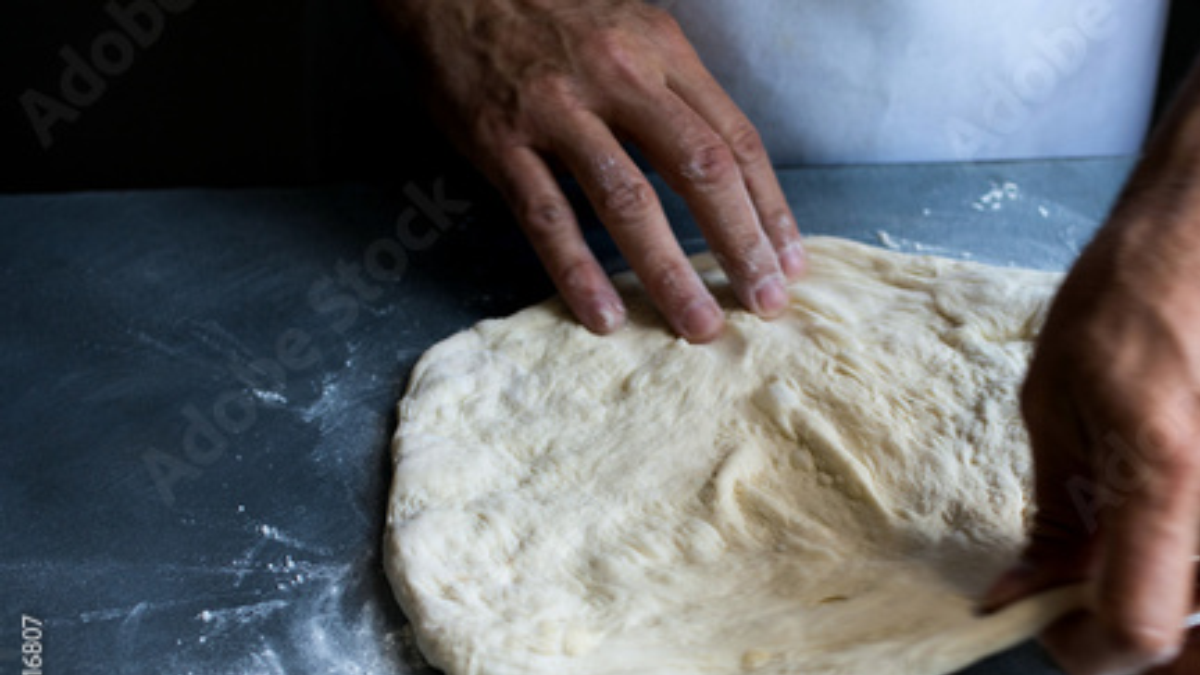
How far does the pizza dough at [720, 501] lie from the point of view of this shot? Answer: About 34.8 in
